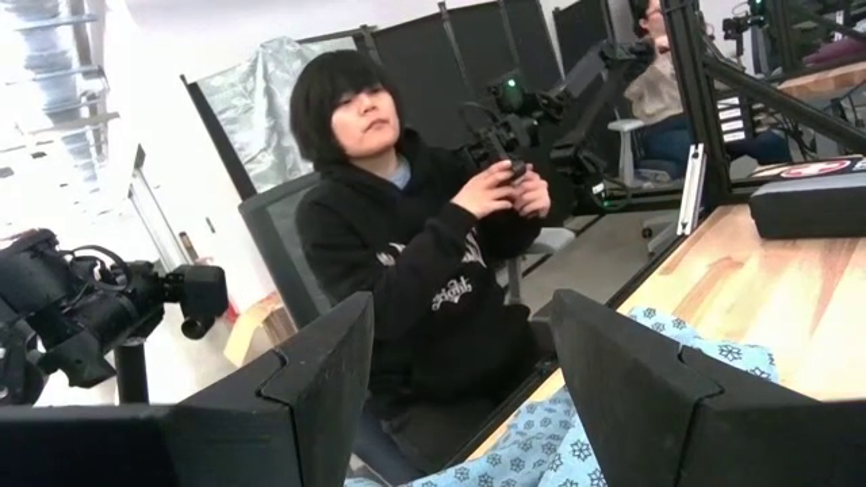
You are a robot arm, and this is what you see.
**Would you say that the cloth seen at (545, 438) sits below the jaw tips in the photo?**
yes

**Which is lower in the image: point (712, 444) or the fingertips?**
point (712, 444)

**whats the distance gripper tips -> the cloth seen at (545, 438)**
25.0cm

